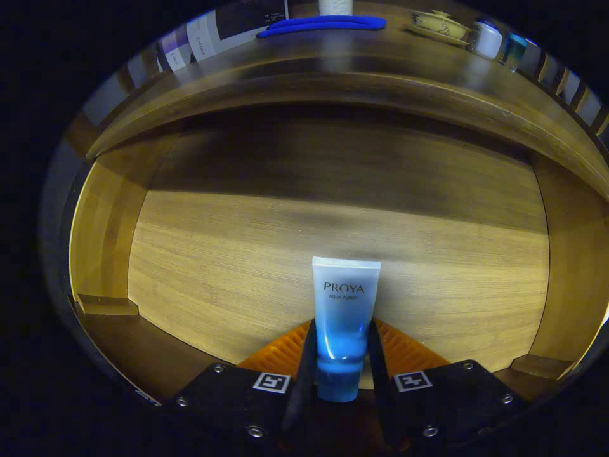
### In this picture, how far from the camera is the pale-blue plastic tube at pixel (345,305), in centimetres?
10.3 cm

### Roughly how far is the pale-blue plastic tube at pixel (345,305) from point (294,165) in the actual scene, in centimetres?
12.6 cm

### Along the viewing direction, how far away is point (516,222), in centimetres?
11.5 cm

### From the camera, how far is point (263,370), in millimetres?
70 mm

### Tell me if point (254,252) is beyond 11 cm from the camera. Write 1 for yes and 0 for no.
1

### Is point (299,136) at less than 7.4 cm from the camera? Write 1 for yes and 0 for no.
0

